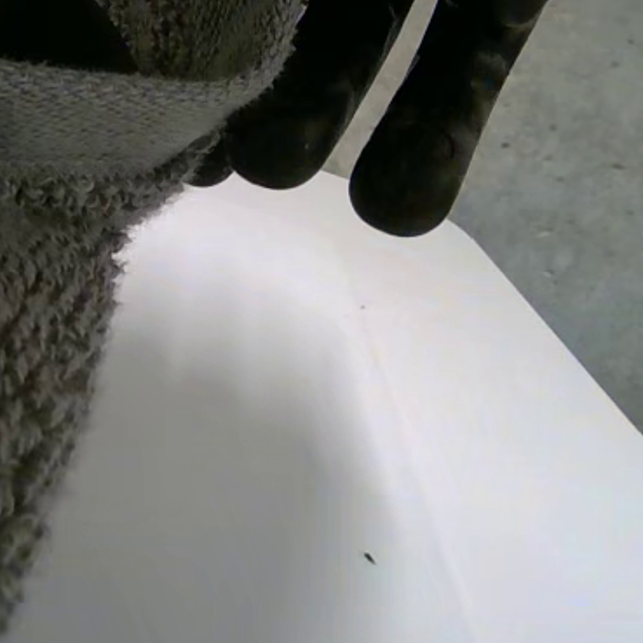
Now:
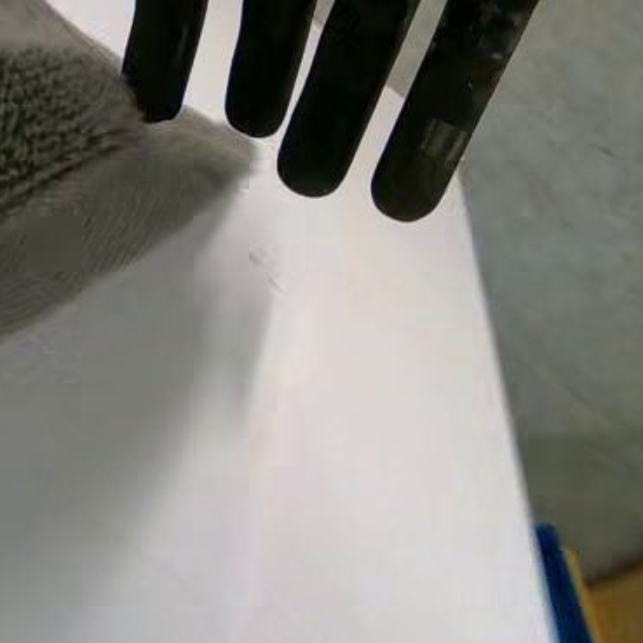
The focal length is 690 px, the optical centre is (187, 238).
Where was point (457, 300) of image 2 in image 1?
[601, 427]
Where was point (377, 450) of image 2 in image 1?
out of view
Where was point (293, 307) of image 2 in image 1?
[467, 605]
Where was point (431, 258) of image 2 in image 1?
[539, 383]
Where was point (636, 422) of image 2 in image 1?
out of view
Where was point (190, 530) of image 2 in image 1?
out of view
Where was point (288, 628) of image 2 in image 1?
out of view
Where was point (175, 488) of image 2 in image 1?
out of view
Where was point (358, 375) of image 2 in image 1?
out of view
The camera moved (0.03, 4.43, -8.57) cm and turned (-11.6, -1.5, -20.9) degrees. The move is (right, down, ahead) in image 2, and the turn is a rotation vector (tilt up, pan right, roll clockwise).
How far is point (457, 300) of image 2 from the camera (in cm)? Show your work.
Match in image 1: (601, 427)
Lens distortion: small
Without the rotation = (601, 427) rotated by (11.6, 1.5, 20.9) degrees = (536, 419)
Parallax in y = 419 − 300 = 119 px
Pixels from centre = 419 − 238 = 181 px
Depth = (focal length × move down − pixels from centre × move ahead) / parallax = (690 × 4.43 − 181 × (-8.57)) / 119 = (3056.7 − (-1551.17)) / 119 = 4607.87 / 119 = 38.7 cm
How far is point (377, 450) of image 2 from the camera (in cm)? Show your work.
Match in image 1: out of view, so can't triangulate
Estimated depth ≈ 23.2 cm
